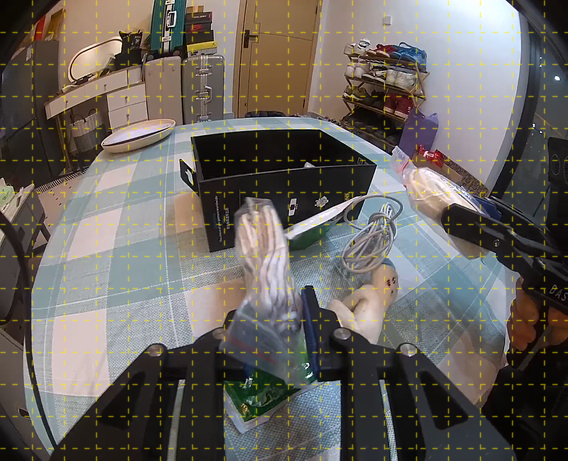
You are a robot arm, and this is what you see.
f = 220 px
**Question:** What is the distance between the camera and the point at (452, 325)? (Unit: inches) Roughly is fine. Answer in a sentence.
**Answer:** I'd say 6 inches.

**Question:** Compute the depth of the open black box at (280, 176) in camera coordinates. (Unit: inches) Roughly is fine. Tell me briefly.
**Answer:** Roughly 7 inches from the viewpoint.

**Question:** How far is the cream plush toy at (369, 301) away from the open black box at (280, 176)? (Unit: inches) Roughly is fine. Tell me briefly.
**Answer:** Roughly 5 inches.

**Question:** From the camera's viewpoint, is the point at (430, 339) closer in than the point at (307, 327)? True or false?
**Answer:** False.

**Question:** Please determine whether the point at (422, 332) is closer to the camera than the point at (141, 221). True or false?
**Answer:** True.

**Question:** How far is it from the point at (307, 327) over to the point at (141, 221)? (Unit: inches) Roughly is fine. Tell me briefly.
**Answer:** 9 inches or so.

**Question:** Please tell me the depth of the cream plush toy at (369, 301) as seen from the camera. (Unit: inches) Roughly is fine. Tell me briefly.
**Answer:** 5 inches, roughly.

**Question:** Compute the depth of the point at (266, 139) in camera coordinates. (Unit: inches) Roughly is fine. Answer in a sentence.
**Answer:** Its depth is about 10 inches.

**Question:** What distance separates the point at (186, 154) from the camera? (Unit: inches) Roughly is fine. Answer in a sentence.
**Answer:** The depth is 14 inches.

